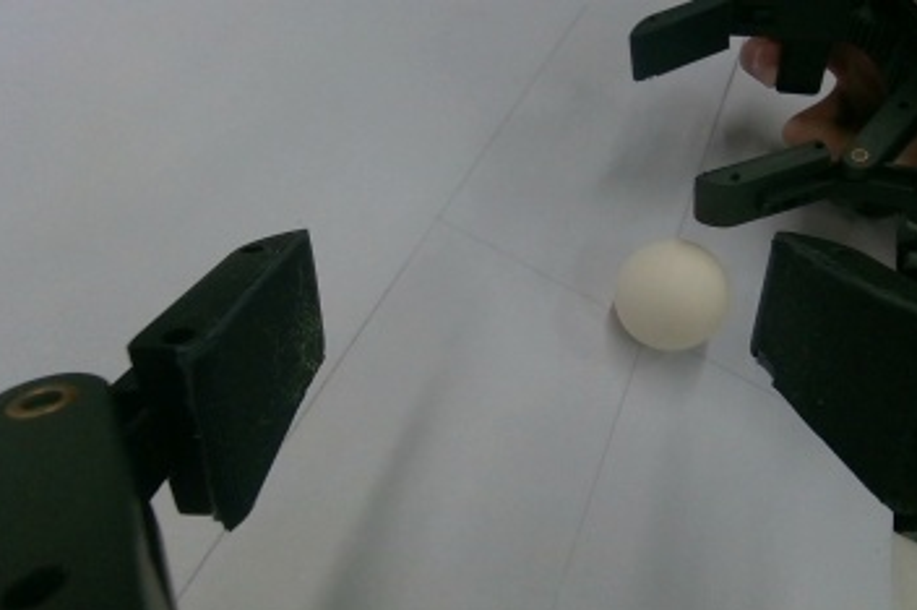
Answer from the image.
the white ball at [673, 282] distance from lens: 7 inches
